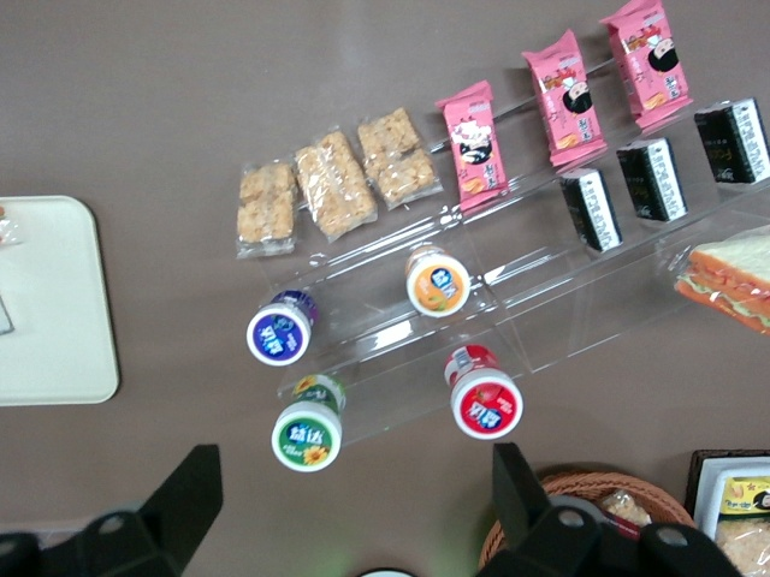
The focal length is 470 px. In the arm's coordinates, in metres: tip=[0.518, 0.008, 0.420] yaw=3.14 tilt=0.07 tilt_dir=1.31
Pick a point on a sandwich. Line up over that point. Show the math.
Sandwich: pixel (726, 277)
Spot straight below the gripper: (389, 266)
Gap right in the picture: about 0.284 m
Gap up in the picture: about 0.012 m (measured in the arm's xy plane; from this camera angle, the point appears below the landing spot)
Picture right, in the arm's axes = (cos(yaw), sin(yaw)) = (cos(3.14), sin(3.14)) = (-1.000, 0.002)
Picture up, in the arm's axes = (-sin(yaw), cos(yaw)) = (-0.002, -1.000)
Move = gap right * picture right + gap up * picture up = 0.284 * (-1.000, 0.002) + 0.012 * (-0.002, -1.000) = (-0.284, -0.011) m
Target = tip + move = (0.518, 0.008) + (-0.284, -0.011) = (0.234, -0.003) m
Distance to move = sqrt((-0.284)^2 + (-0.011)^2) = 0.284 m
Lined up to begin with (within 0.02 m)? 0.284 >= 0.02, so no
